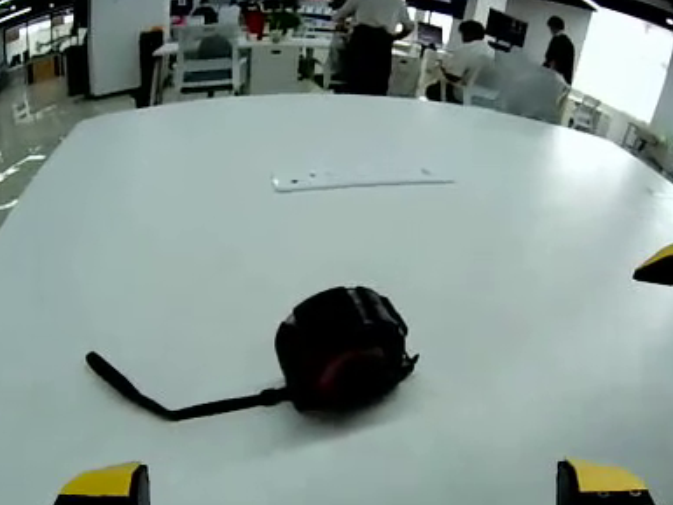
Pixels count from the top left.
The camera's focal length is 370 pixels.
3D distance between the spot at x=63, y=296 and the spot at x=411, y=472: 0.358 m.
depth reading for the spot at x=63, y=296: 0.304 m.
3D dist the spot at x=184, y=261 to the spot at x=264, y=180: 0.197 m.
